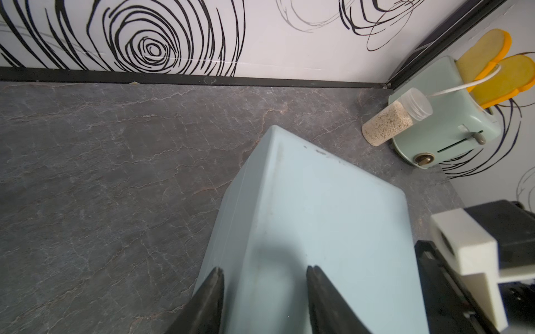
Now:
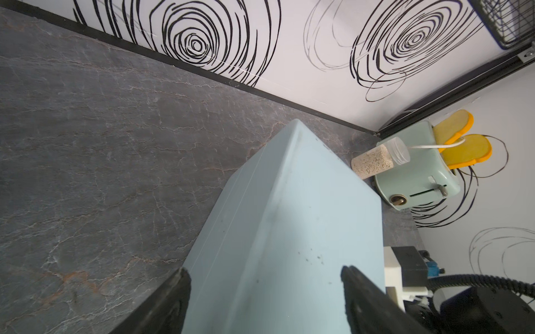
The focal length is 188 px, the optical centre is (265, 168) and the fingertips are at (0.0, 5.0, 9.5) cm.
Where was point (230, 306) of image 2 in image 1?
out of view
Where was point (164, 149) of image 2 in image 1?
[143, 185]
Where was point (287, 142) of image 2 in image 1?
[265, 165]
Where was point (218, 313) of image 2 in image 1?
out of view
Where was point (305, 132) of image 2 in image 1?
[287, 143]
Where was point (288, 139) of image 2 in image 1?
[265, 159]
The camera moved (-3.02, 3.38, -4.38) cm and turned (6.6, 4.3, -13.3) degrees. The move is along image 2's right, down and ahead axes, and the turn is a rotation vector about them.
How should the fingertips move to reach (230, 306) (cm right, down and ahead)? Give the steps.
Match in image 1: out of view, so can't triangulate
Depth ≈ 9.2 cm
Right of the camera ≈ -1.7 cm
Down from the camera ≈ 6.3 cm
From the fingertips = (right, down, depth) - fingertips = (-1.7, 6.3, 9.2) - (0.0, 5.0, 9.5) = (-1.7, 1.3, -0.3) cm
Would closing now pinch that exact spot? yes
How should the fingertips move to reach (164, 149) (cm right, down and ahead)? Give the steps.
Match in image 1: (143, 185)
Lens distortion: small
With the camera's turn undone = (143, 185) rotated by (-6.6, -4.3, 13.3) degrees = (118, 176)
Shift in x = 118 - 164 = -46 px
Pixels from centre = 118 - 265 = -147 px
Depth = (focal length × move right - pixels from centre × move ahead) / shift = (188 × (-3.02) - (-147) × (-4.38)) / (-46) = (-567.76 - 643.86) / (-46) = -1211.62 / (-46) = 26.3 cm
Right of the camera = (x - centre x) × depth / focal length = (164 - 265) × 26.3 / 188 = -14.1 cm
Down from the camera = (y - centre y) × depth / focal length = (149 - 168) × 26.3 / 188 = -2.7 cm
From the fingertips = (right, down, depth) - fingertips = (-14.1, -2.7, 26.3) - (0.0, 5.0, 9.5) = (-14.1, -7.7, 16.8) cm
Would closing now pinch that exact spot? no
